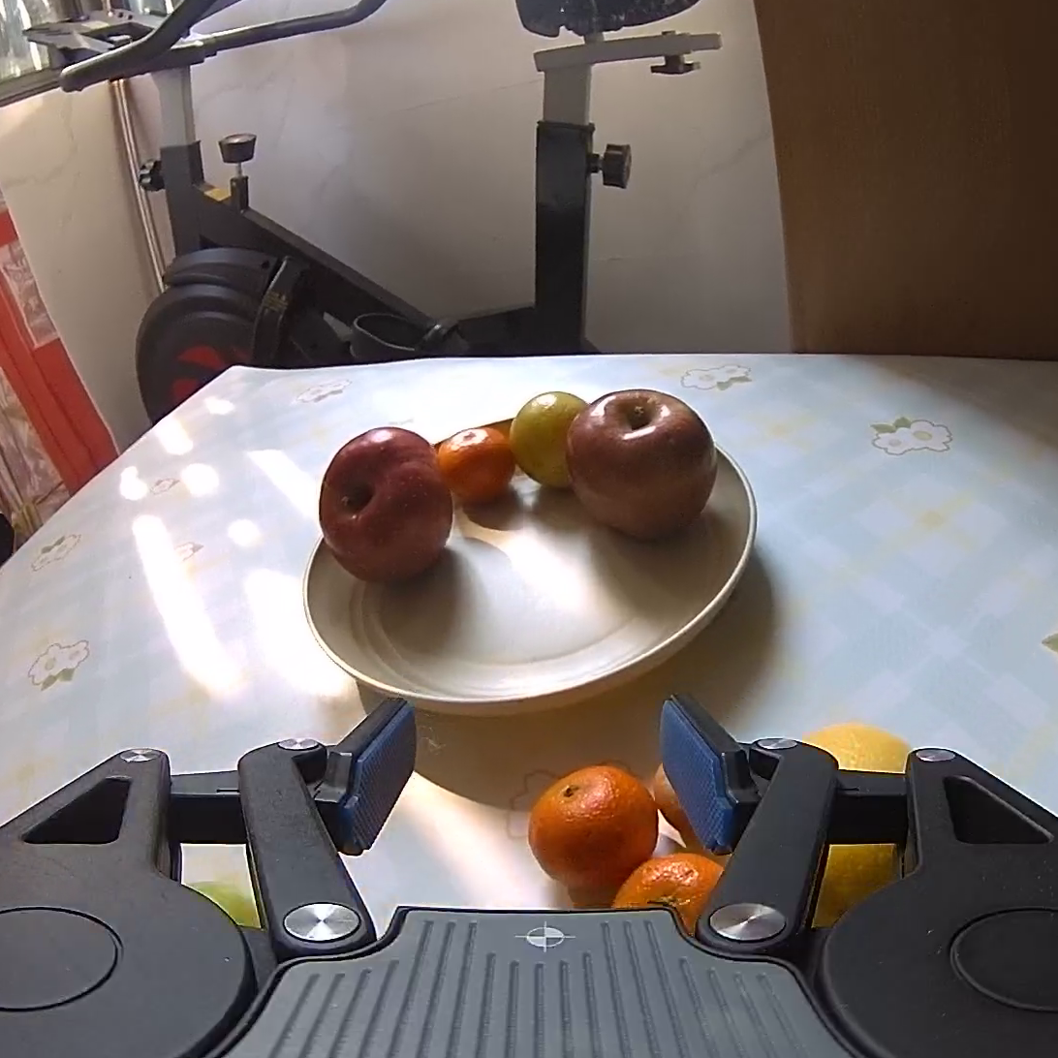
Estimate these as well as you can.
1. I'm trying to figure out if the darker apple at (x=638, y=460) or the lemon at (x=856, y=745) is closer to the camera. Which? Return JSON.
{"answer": "lemon"}
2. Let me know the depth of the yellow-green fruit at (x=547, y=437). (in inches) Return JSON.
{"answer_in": 13.3}
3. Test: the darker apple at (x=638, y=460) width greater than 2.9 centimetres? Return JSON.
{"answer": true}
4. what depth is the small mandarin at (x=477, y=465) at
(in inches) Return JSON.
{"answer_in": 13.8}
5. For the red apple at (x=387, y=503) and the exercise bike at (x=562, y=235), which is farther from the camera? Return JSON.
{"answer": "exercise bike"}
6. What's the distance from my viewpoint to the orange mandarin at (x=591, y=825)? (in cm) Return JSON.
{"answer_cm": 18.7}
